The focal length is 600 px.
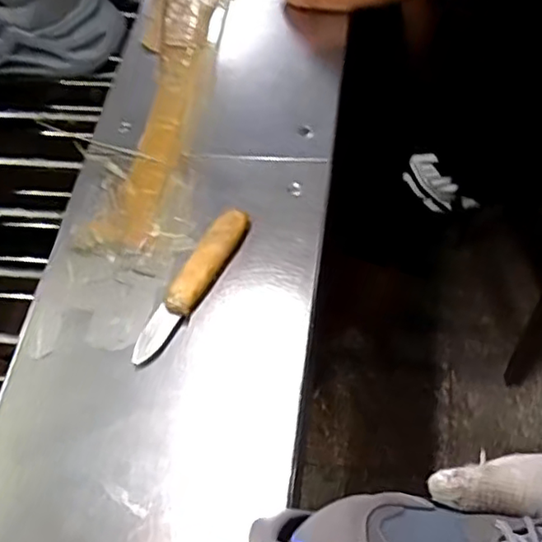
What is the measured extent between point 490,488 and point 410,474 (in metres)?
0.887

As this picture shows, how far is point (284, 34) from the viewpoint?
0.713 meters

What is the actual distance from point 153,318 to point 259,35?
36.4cm

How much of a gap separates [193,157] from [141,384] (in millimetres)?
243

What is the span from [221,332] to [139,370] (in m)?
0.071

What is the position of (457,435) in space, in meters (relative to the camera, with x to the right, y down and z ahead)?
(0.371, 0.329, 1.139)

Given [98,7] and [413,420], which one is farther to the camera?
[413,420]

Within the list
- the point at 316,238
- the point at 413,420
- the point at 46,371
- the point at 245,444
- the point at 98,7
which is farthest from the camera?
the point at 413,420

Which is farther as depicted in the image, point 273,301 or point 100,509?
point 273,301

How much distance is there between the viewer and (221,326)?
49.5 centimetres

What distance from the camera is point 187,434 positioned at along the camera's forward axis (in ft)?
1.438

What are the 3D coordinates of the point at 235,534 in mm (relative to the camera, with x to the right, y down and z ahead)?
(-25, 180, 386)

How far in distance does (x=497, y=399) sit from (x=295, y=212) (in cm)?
81.5

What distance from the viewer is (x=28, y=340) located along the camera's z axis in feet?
1.652

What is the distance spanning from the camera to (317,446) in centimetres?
115.0

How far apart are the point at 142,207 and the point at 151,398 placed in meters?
0.193

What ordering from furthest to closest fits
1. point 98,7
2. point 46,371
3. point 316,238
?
point 98,7 > point 316,238 > point 46,371

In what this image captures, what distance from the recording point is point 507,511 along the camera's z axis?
317 millimetres

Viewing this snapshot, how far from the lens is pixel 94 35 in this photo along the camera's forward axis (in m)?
0.724

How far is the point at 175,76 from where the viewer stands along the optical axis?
67.8 cm

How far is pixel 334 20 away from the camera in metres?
0.708

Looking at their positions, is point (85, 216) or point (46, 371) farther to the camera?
point (85, 216)

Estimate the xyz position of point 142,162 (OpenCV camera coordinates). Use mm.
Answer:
(-120, -95, 613)
